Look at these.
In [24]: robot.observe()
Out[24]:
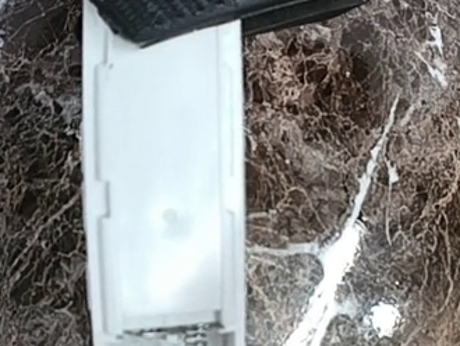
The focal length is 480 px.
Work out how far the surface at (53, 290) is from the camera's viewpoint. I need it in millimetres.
~197 mm.
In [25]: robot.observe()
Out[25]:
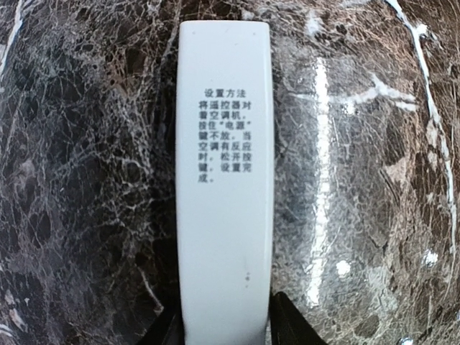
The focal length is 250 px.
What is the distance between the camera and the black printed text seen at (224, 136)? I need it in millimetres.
~68 mm.
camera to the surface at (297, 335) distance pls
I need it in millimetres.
~60 mm.
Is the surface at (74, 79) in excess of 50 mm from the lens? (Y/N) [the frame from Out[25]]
Y.
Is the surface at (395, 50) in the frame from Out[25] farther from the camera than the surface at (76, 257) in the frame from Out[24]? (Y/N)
N.
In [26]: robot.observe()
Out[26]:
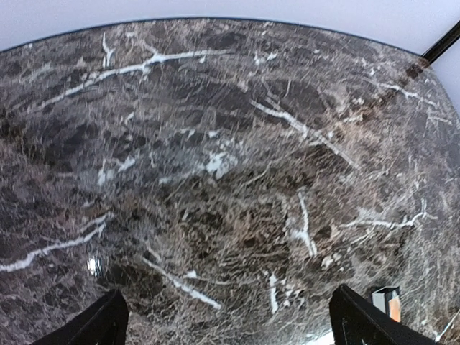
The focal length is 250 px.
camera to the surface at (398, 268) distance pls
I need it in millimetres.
~256 mm.
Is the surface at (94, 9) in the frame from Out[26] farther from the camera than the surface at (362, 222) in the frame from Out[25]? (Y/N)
Y.
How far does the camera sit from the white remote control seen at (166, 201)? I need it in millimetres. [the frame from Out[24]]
~82 mm.
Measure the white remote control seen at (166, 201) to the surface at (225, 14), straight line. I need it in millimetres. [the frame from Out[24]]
~33 mm.
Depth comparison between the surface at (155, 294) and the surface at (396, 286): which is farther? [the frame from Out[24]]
The surface at (396, 286).
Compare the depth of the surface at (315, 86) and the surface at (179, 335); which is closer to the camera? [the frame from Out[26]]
The surface at (179, 335).
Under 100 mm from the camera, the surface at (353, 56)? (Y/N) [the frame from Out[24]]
N.
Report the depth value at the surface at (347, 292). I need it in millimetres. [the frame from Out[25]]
~99 mm.
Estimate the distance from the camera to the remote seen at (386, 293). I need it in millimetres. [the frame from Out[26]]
~217 mm.
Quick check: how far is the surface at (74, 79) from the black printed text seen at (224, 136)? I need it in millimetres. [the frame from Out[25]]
~77 mm.
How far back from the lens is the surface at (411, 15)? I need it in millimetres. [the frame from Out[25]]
~96 mm.
